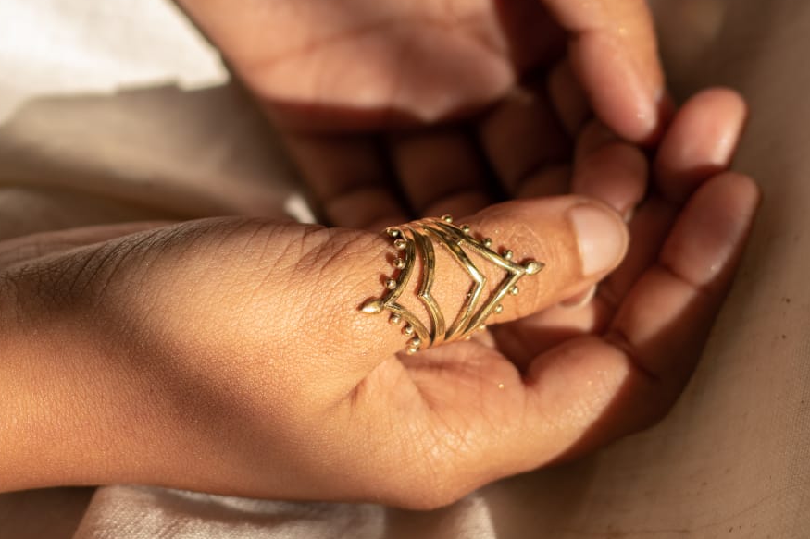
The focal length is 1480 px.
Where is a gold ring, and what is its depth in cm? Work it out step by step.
Location: (464, 257)
Opposite edges: (363, 303), (541, 262)
Span in pixels = √((541 - 363)² + (303 - 262)²) = 183 px
True span ≈ 3.5 cm
Depth = focal length · true span / span in pixels = 1480 · 3.5 / 183 = 28.3 cm
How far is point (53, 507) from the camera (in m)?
0.30
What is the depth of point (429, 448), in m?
0.29
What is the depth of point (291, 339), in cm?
27.6
